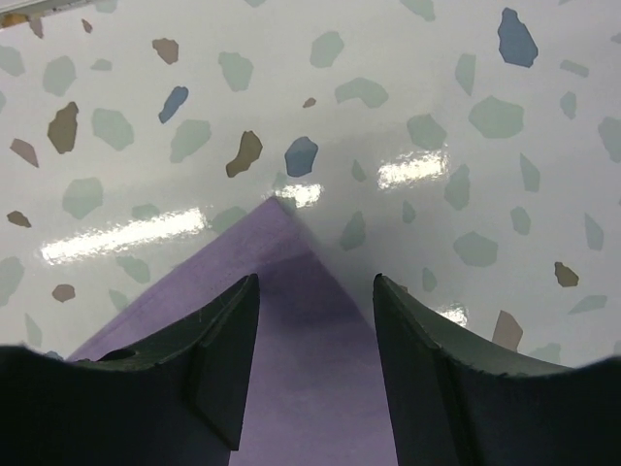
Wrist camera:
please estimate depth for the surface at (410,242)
Depth: 152 millimeters.
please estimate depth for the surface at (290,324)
Depth: 160 millimeters.
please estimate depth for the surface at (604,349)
Depth: 155 millimeters.
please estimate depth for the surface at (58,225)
Depth: 157 millimeters.
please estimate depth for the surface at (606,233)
Depth: 148 millimeters.
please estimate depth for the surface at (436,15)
Depth: 138 millimeters.
